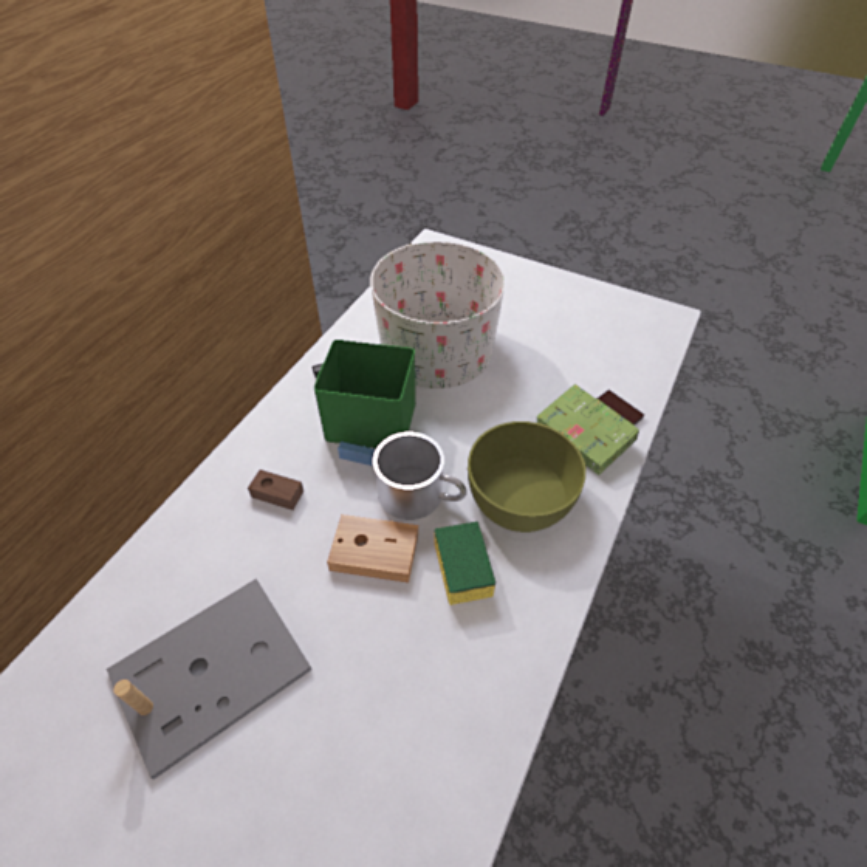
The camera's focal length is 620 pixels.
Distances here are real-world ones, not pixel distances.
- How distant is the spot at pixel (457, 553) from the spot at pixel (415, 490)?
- 9.5 centimetres.
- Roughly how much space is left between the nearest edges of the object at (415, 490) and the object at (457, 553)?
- 3.9 centimetres.
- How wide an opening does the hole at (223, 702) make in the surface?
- 1.4 centimetres.
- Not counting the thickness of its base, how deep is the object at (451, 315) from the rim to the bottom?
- 14.1 centimetres.
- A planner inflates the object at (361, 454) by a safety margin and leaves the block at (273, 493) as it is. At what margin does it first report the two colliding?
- 7.2 centimetres.
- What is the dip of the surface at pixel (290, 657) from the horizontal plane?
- 0°.
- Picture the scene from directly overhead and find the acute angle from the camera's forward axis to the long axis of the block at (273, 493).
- 71°.
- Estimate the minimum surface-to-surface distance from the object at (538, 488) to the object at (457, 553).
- 1.9 centimetres.
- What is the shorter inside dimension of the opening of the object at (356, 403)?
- 10.4 centimetres.
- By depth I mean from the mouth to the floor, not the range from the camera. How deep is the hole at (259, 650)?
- 0.5 centimetres.
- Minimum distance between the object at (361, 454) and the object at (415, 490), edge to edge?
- 2.6 centimetres.
